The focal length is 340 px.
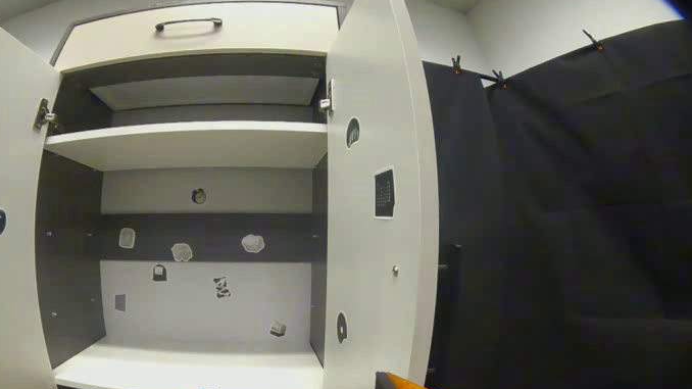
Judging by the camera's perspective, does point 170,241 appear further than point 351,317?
Yes

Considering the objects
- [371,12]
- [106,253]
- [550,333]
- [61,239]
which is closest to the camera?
[371,12]

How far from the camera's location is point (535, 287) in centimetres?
41.2

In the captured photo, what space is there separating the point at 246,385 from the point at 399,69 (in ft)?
0.752

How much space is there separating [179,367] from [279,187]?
8.27 inches

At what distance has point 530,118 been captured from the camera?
47.1 cm

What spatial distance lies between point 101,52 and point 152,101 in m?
0.106

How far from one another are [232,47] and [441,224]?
364 millimetres

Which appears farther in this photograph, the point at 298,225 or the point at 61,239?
the point at 298,225

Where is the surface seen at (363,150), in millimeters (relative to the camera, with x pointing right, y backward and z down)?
(8, -139, -21)

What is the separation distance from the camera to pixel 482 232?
45.9 centimetres

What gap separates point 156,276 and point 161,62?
0.220 m

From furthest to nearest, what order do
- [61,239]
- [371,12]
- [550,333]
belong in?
[550,333] → [61,239] → [371,12]

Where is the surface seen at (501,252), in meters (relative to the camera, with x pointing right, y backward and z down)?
(0.243, -0.458, 0.089)

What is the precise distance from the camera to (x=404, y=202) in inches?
3.89

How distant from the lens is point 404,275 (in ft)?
0.307

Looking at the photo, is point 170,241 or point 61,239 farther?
point 170,241

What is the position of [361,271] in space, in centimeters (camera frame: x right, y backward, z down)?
(0.7, -13.3, 3.6)

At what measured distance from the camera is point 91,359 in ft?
0.554

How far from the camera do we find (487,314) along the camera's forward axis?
43.2cm

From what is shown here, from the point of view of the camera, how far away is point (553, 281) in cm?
38.9

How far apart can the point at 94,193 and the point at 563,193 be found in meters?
0.577

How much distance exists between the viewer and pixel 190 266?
0.278 metres
